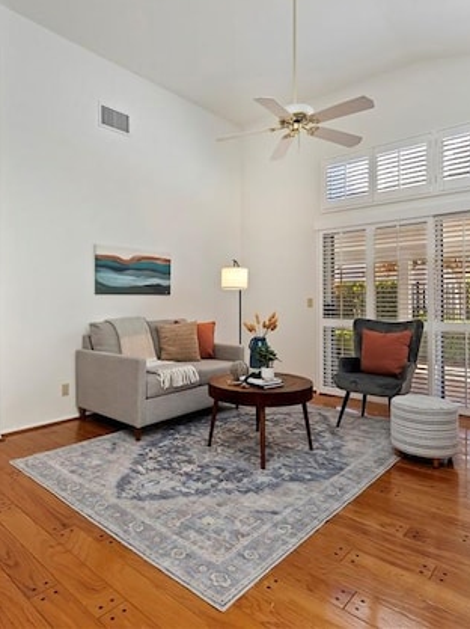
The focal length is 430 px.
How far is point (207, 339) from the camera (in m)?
4.57
